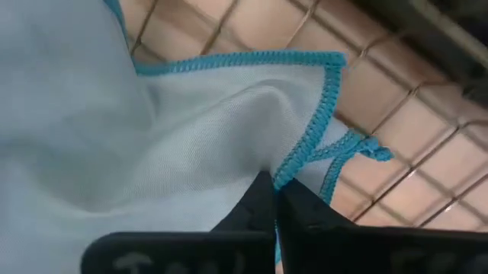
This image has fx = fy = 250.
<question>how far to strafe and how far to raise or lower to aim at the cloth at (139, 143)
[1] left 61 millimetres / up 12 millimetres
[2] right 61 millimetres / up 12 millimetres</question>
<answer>1</answer>
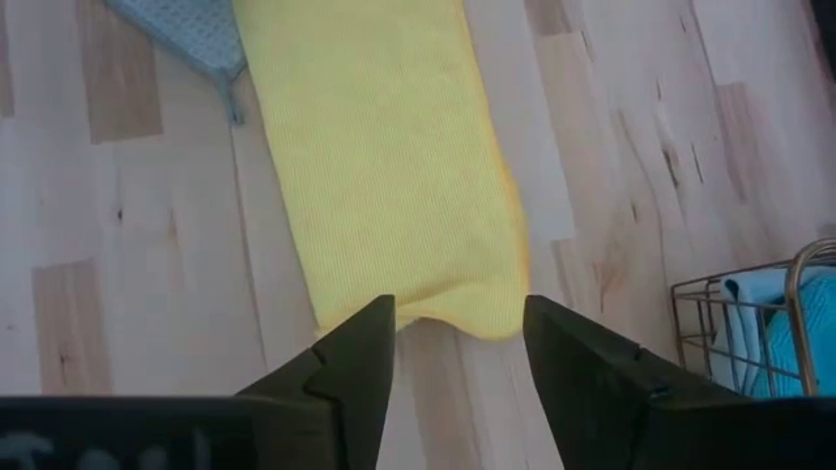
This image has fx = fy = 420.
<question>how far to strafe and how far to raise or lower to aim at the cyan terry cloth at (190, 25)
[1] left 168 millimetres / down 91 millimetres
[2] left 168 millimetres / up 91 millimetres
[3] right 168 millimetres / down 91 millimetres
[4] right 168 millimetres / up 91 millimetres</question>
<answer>2</answer>
